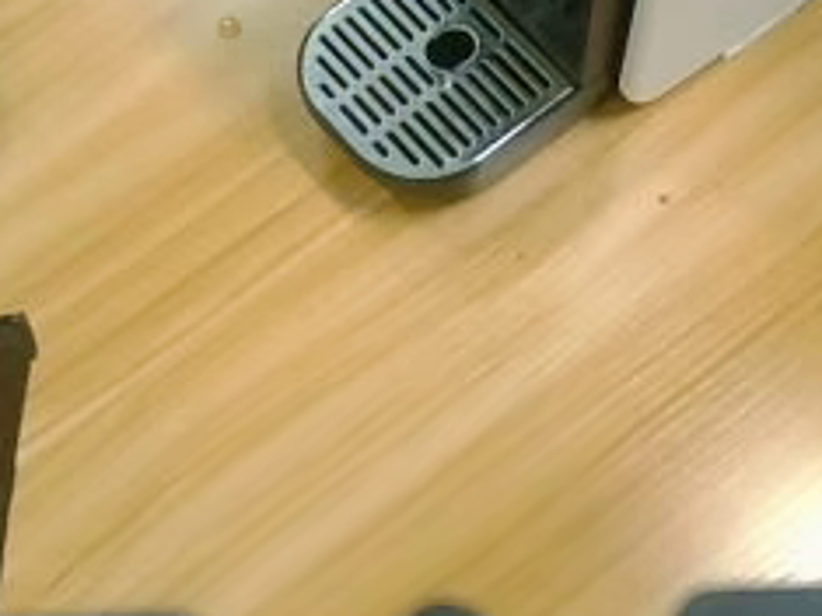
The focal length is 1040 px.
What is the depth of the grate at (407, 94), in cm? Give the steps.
Real size ≈ 7.4 cm
Edges: (351, 152), (494, 8)
Apparent size = sqrt((494 - 351)^2 + (152 - 8)^2) = 203 px
Distance from the camera = focal length * real size / apparent size = 1040 * 7.4 / 203 = 37.9 cm
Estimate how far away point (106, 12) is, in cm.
40.7
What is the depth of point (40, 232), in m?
0.377
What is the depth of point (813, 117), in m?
0.381
